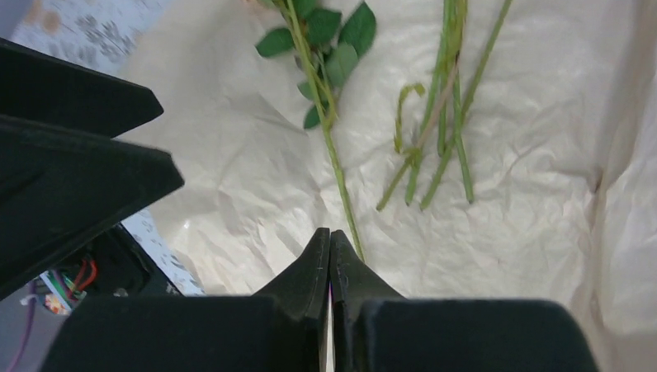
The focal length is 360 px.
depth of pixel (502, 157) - 26 cm
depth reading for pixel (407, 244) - 29 cm
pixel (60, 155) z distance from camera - 9 cm
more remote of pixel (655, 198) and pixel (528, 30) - pixel (528, 30)
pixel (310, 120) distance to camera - 32 cm
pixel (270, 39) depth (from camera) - 33 cm
